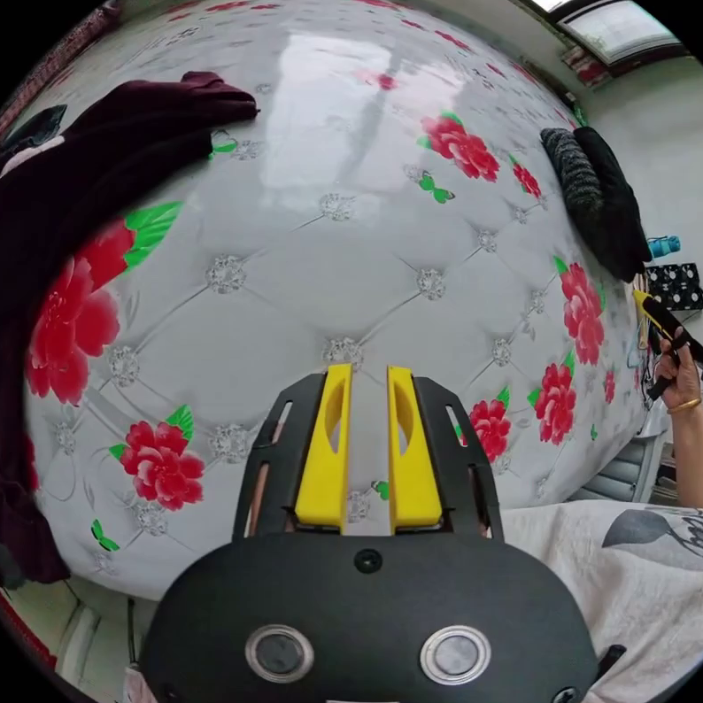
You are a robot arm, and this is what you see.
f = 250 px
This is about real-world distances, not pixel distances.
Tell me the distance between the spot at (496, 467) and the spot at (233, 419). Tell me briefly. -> approx 273 mm
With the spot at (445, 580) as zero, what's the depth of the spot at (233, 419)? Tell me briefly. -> Just about 132 mm.
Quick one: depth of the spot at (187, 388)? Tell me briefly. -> About 160 mm from the camera.
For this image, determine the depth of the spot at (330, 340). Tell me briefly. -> Roughly 192 mm.
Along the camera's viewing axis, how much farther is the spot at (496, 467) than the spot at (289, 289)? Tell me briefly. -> The spot at (496, 467) is farther by 46 mm.
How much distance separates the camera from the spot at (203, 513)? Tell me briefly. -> The depth is 152 mm.
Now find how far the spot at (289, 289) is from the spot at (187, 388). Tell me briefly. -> Estimated: 106 mm.
